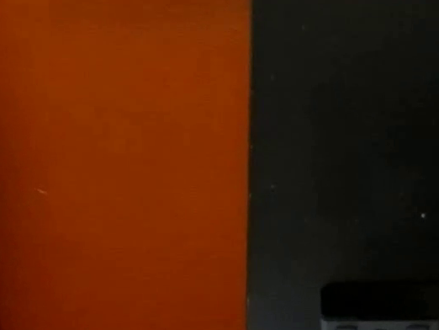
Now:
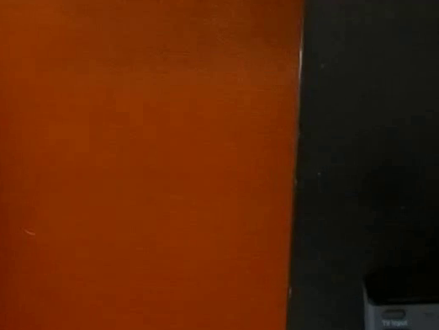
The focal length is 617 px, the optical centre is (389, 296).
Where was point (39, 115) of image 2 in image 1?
[44, 73]
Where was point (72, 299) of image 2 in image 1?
[86, 257]
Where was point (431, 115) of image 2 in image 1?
[384, 128]
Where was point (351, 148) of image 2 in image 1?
[303, 161]
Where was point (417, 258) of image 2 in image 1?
[372, 270]
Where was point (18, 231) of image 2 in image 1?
[31, 190]
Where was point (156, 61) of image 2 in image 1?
[156, 16]
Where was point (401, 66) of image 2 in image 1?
[353, 78]
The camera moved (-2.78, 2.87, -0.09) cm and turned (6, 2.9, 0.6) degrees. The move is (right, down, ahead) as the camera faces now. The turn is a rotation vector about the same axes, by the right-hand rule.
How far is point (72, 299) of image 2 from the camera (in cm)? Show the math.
Same point in image 1: (86, 257)
Lens distortion: small
With the camera's turn undone = (86, 257) rotated by (-6, -2.9, -0.6) degrees = (46, 325)
Disparity in x = 46 - 72 = -26 px
Pixels from centre = 46 - 389 = -343 px
Depth = (focal length * move right - pixels from centre * move ahead) / disparity = (617 * (-2.78) - (-343) * (-0.09)) / (-26) = (-1715.26 - 30.87) / (-26) = -1746.13 / (-26) = 67.2 cm
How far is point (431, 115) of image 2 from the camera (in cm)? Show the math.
Same point in image 1: (384, 128)
Lens distortion: small
With the camera's turn undone = (384, 128) rotated by (-6, -2.9, -0.6) degrees = (352, 196)
Disparity in y = 196 - 115 = 81 px
Pixels from centre = 196 - 296 = -100 px
Depth = (focal length * move down - pixels from centre * move ahead) / disparity = (617 * 2.87 - (-100) * (-0.09)) / 81 = (1770.79 - 9) / 81 = 1761.79 / 81 = 21.8 cm
